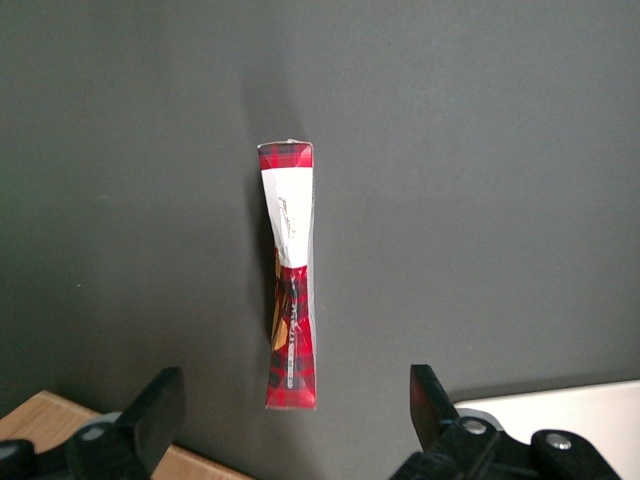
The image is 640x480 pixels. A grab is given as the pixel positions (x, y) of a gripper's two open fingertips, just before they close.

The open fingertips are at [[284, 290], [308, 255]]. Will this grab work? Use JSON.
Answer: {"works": false, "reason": "too_narrow"}

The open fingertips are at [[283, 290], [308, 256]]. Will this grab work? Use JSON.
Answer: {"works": false, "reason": "too_narrow"}

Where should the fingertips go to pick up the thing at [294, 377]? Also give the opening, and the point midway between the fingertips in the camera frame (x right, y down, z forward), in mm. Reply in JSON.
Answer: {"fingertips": [[269, 278], [322, 277]], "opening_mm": 43, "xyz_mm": [-22, 26, 314]}

